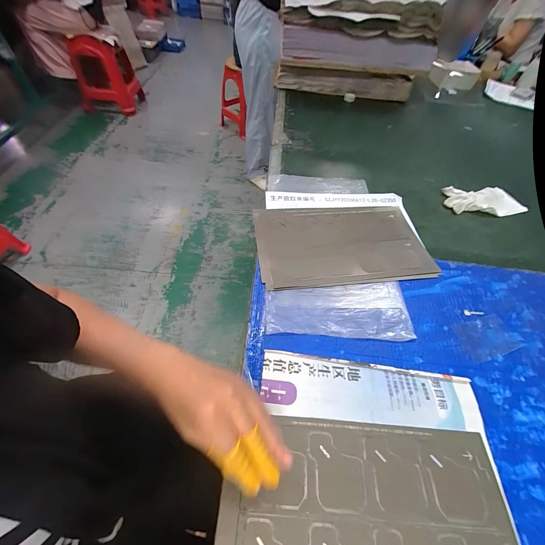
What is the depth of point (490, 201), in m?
0.567
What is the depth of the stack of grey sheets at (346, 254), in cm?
48.0
